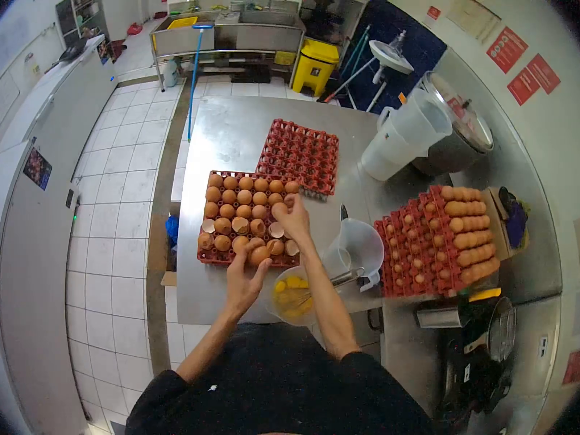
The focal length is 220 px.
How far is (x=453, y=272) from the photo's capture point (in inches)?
17.21

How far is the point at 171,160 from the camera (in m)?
1.546

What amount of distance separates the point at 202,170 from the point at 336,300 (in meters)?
0.613

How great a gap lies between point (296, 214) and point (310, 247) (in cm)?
8.8

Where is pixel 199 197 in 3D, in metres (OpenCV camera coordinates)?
(-0.294, -0.066, 0.686)

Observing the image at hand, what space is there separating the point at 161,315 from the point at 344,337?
4.368 feet

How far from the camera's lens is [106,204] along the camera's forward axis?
131.3 cm

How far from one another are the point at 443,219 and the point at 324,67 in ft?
6.640

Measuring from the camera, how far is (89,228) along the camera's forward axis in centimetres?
119.4

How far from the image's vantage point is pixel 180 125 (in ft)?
5.427

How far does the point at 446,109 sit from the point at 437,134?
0.538 feet

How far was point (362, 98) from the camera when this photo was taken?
1.980 metres

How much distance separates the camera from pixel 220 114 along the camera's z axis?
0.839 meters

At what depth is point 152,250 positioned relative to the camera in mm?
1342

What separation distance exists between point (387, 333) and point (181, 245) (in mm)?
771

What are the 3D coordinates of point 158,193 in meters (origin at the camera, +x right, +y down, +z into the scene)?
(-0.988, -0.181, 1.473)

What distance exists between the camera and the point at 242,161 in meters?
0.765

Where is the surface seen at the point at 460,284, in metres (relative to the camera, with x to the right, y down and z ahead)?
(0.426, 0.167, 0.420)
